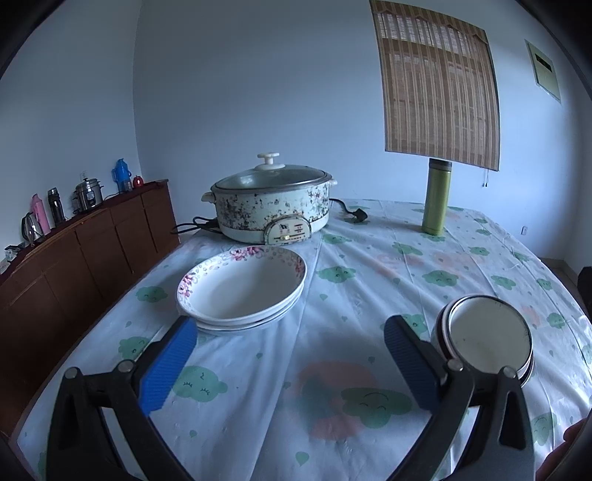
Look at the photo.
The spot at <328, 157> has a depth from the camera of 170.6cm.
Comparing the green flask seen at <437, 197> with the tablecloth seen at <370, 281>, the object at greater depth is the green flask.
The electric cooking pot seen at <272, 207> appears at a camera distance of 42.0cm.
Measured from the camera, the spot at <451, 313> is 17.6cm away.
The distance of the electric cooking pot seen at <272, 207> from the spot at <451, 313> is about 34.3cm.
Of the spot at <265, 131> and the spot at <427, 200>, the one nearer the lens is the spot at <427, 200>.
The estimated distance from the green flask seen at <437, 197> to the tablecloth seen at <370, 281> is 30.4cm.
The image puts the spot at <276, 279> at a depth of 33.1cm.
